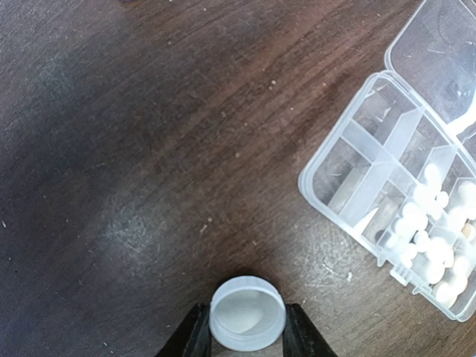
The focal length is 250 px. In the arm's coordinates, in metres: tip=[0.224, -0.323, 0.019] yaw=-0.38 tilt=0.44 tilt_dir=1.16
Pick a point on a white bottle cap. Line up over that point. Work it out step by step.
White bottle cap: pixel (247, 309)
Spot straight below the gripper: (247, 315)
Offset right in the picture ~ 0.000 m
Offset up in the picture ~ 0.004 m
Picture right, in the arm's axes = (cos(yaw), sin(yaw)) = (cos(-0.38), sin(-0.38)) = (0.929, -0.371)
Picture up, in the arm's axes = (-sin(yaw), cos(yaw)) = (0.371, 0.929)
Move = offset right * picture right + offset up * picture up = 0.000 * (0.929, -0.371) + 0.004 * (0.371, 0.929) = (0.001, 0.004) m
Goal = tip + move = (0.224, -0.323) + (0.001, 0.004) = (0.225, -0.319) m
Length of the move = sqrt(0.001**2 + 0.004**2) = 0.004 m
Lined up before moving (within 0.02 m)? 0.004 < 0.02, so yes
